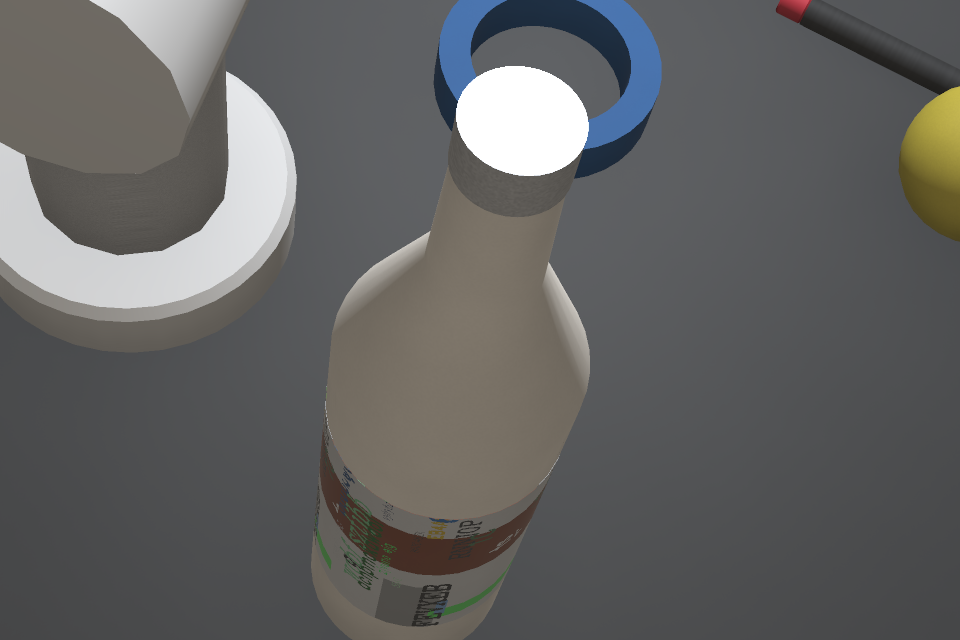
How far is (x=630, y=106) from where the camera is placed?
690 millimetres

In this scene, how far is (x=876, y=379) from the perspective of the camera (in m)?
0.67

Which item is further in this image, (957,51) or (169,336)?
(957,51)

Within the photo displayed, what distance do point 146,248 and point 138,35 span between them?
17.1 centimetres

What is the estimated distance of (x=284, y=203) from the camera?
2.063ft

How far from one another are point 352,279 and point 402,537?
0.686 ft

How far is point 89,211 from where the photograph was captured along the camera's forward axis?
0.58 meters

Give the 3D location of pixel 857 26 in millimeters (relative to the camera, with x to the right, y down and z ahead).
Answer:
(187, -146, 743)

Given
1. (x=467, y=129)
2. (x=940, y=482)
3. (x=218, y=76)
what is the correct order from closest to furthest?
(x=467, y=129)
(x=218, y=76)
(x=940, y=482)

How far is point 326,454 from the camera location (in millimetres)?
475

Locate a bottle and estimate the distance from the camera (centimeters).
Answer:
[454,378], 39.6 centimeters

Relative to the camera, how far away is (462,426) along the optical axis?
406 millimetres

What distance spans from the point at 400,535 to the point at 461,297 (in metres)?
0.12

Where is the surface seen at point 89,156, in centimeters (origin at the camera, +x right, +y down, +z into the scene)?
(-13.4, -5.6, 51.3)

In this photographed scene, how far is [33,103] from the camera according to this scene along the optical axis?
1.621ft

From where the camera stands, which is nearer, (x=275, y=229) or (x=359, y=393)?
(x=359, y=393)

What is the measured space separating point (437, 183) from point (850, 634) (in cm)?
26.6

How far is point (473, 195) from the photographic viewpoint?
34.1 cm
